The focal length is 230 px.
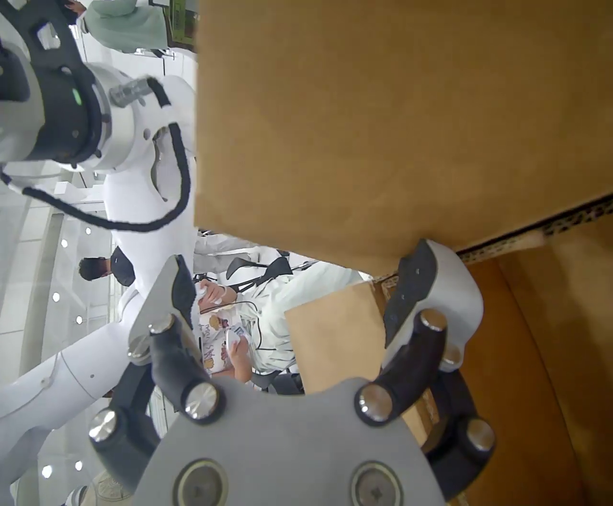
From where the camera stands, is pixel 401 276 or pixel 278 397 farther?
pixel 401 276

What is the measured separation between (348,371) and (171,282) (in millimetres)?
162

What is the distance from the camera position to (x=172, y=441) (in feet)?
0.16

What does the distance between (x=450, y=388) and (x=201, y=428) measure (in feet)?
0.24

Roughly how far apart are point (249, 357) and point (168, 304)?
97.1 centimetres

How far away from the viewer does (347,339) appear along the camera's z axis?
19.0cm

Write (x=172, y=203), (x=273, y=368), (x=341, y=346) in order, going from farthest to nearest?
1. (x=273, y=368)
2. (x=172, y=203)
3. (x=341, y=346)

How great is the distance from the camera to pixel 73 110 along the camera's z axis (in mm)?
123

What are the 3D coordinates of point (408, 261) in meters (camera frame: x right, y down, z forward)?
(0.051, 0.007, 0.102)

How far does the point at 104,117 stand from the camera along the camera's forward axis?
13.7 centimetres

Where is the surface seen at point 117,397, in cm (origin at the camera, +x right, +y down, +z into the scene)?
(-5.5, 4.6, 6.6)

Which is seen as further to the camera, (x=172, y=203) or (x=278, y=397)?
(x=172, y=203)

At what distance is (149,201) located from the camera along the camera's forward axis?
0.22 metres

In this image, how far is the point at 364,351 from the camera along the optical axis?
0.17 metres

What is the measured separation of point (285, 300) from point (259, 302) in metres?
0.21

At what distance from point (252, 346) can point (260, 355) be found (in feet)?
0.18

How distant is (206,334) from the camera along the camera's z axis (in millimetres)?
932

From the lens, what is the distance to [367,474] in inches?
1.74

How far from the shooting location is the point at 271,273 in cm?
106.8

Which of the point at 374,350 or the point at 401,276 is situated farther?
the point at 374,350

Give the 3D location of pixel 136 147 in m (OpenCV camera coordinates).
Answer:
(-0.123, -0.076, 0.168)

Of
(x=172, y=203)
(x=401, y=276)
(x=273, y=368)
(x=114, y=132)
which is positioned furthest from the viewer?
(x=273, y=368)

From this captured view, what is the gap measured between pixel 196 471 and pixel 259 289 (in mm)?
997
